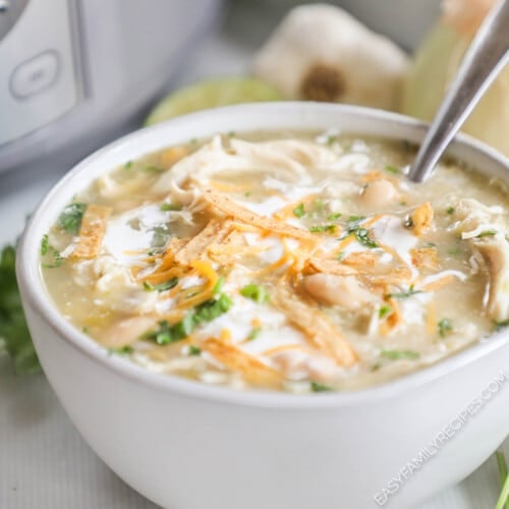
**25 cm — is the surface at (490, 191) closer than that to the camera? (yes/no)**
No.

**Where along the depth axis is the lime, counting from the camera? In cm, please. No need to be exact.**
Somewhere near 52 cm.

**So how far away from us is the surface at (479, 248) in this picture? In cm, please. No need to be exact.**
Somewhere near 36 cm.

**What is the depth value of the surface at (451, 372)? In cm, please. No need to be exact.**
It's roughly 32 cm from the lens.

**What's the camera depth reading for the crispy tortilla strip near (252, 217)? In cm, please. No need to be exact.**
About 37 cm.

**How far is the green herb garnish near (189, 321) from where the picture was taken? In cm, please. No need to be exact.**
34 cm from the camera.

